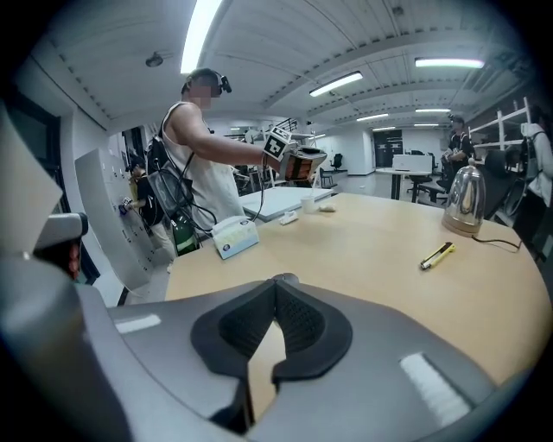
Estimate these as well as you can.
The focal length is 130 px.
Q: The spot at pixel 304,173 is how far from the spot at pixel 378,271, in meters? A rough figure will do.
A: about 0.34 meters
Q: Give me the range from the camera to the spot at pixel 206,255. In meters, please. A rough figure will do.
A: about 0.41 meters
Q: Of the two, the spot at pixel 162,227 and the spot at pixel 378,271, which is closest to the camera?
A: the spot at pixel 378,271
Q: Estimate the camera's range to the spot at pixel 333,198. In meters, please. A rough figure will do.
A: about 0.75 meters
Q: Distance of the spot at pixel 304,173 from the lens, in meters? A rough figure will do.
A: about 0.40 meters
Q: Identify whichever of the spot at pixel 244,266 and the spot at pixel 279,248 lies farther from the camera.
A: the spot at pixel 279,248
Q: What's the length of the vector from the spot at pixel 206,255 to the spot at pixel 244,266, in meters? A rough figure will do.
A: about 0.17 meters
